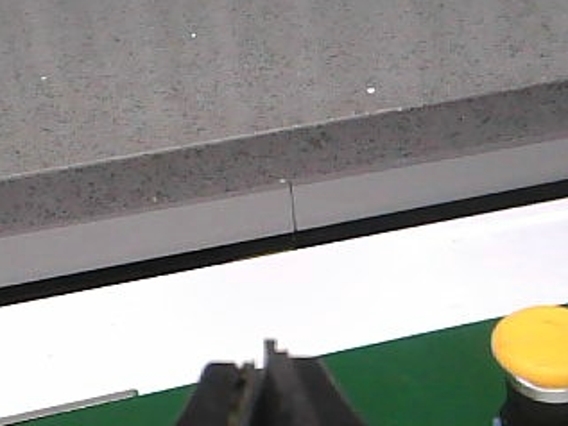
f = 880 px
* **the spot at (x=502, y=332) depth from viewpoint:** 12.4 in
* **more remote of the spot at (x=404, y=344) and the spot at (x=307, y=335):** The spot at (x=307, y=335)
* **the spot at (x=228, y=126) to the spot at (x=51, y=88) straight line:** 6.4 in
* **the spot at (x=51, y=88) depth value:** 25.6 in
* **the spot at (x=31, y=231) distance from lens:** 22.6 in
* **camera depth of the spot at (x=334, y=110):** 22.5 in
